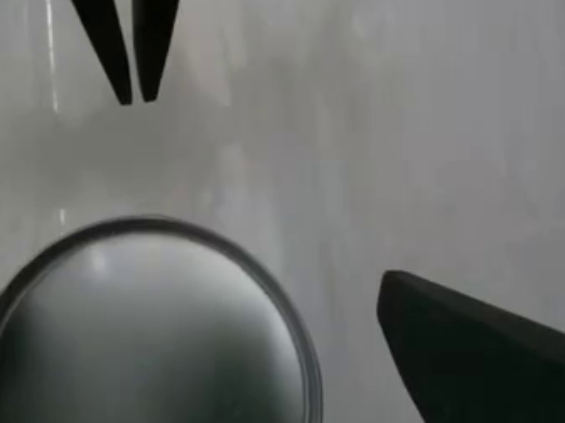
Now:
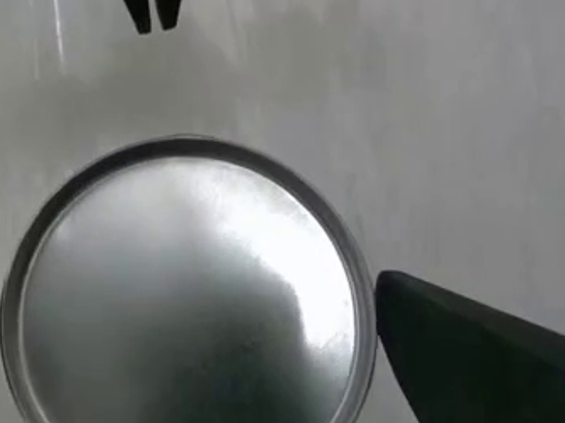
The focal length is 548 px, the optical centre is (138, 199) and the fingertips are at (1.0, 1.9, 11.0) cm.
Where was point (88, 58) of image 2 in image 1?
[82, 100]
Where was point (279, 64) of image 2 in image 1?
[266, 109]
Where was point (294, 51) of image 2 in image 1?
[281, 95]
